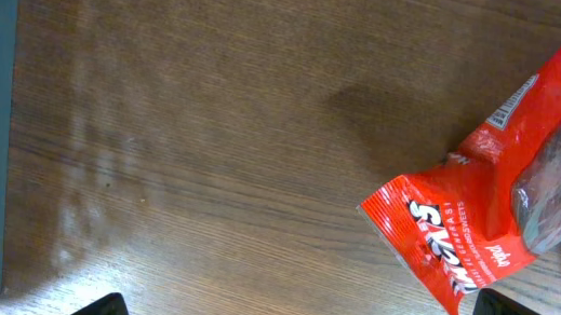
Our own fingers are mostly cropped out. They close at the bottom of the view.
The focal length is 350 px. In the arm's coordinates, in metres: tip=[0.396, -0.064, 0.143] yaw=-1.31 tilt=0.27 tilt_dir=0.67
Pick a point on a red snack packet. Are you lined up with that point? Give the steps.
Red snack packet: pixel (469, 217)
Spot straight below the gripper: (326, 191)
Gap right in the picture ≈ 0.077 m
Gap up in the picture ≈ 0.001 m
Picture right, in the arm's axes = (cos(yaw), sin(yaw)) = (cos(-1.31), sin(-1.31)) = (0.258, -0.966)
Picture up, in the arm's axes = (-sin(yaw), cos(yaw)) = (0.966, 0.258)
Move = gap right × picture right + gap up × picture up = 0.077 × (0.258, -0.966) + 0.001 × (0.966, 0.258) = (0.021, -0.074) m
Goal = tip + move = (0.396, -0.064) + (0.021, -0.074) = (0.417, -0.138) m
Length of the move = √(0.021² + (-0.074)²) = 0.077 m
Lined up (within 0.02 m)? 0.077 ≥ 0.02, so no
